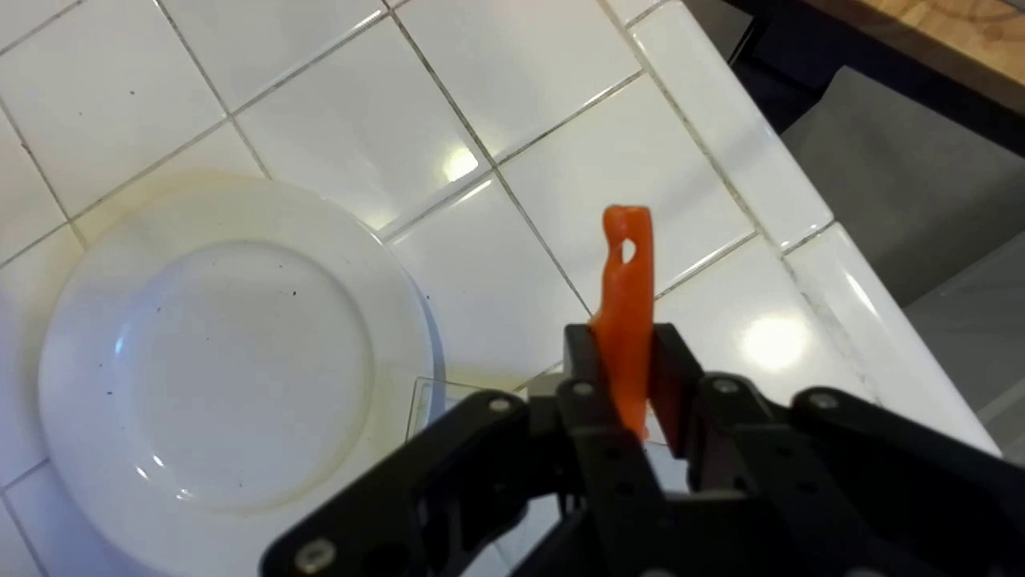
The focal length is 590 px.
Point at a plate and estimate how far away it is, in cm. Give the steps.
Location: (236, 347)
Edge pixels: (74, 500), (370, 232)
Span in pixels = sqrt((370 - 74)^2 + (500 - 232)^2) = 399 px
Real span: about 21.0 cm
Depth = focal length * real span / span in pixels = 590 * 21.0 / 399 = 31.1 cm
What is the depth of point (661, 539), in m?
0.076
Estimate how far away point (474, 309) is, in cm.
32.9
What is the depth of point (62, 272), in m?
0.341
